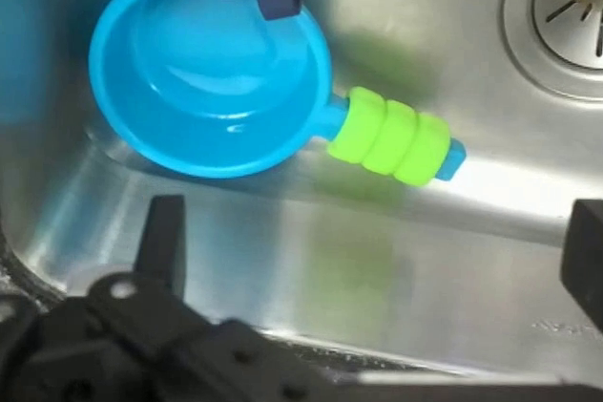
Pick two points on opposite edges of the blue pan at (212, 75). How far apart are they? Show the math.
True size: about 17.8 cm
Edges: (91, 59), (448, 127)
Size in pixels = sqrt((448 - 91)^2 + (127 - 59)^2) = 363 px
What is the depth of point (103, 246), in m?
0.342
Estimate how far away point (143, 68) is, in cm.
38.4
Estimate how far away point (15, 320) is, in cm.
10.5
